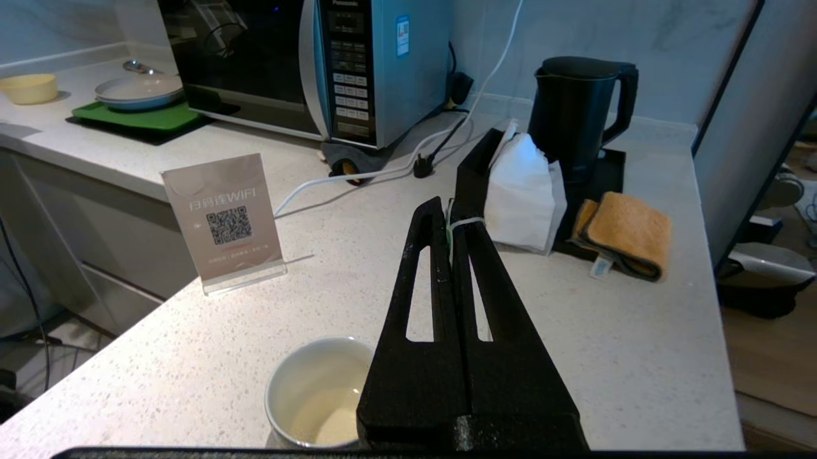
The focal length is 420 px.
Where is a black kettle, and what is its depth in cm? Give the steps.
Pixel: (569, 132)
Edge pixels: (572, 182), (589, 58)
Apparent span = √((589 − 572)² + (182 − 58)²) = 125 px
Physical span ≈ 19.8 cm
Distance = focal length × physical span ÷ apparent span = 420 × 19.8 ÷ 125 = 66.5 cm
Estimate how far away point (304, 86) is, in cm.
69.9
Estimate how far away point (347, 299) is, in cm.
49.1
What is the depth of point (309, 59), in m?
0.67
